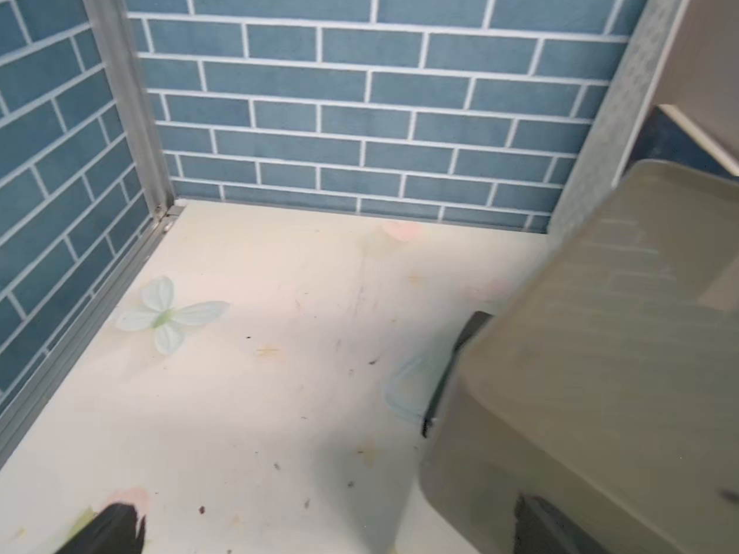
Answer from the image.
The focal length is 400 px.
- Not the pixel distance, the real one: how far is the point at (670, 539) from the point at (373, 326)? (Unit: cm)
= 33
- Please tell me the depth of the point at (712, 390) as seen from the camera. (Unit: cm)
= 12
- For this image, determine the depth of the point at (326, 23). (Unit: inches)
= 18
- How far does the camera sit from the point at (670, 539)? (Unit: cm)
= 9
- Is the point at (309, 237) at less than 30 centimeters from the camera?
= No
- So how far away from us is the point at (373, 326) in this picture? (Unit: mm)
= 420
